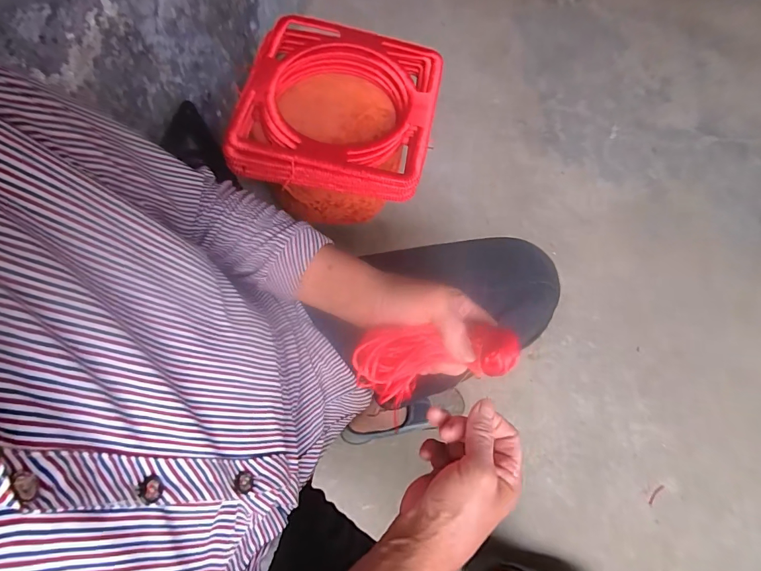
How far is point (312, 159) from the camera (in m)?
0.69
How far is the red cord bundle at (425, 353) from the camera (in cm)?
33.3
